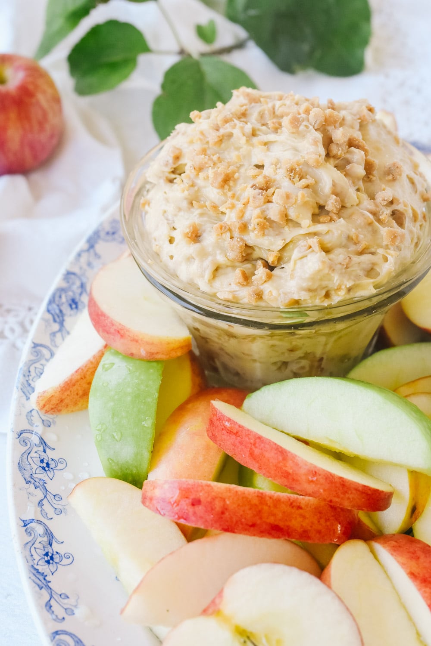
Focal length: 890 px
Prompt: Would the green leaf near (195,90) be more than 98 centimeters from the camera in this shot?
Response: No

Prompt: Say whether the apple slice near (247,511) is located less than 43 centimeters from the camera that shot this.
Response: Yes

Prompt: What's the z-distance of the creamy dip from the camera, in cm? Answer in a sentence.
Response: The creamy dip lies at roughly 28.8 centimeters from the camera.

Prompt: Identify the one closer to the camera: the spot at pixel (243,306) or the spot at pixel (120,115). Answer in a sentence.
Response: Looking at the spot at pixel (243,306) and the spot at pixel (120,115), the camera sits closer to the spot at pixel (243,306).

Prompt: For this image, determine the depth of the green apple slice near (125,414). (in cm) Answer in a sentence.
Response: From the lens, the green apple slice near (125,414) is about 30.6 centimeters away.

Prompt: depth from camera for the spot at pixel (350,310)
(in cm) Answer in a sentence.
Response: The estimated depth of the spot at pixel (350,310) from the camera is 29.4 centimeters.

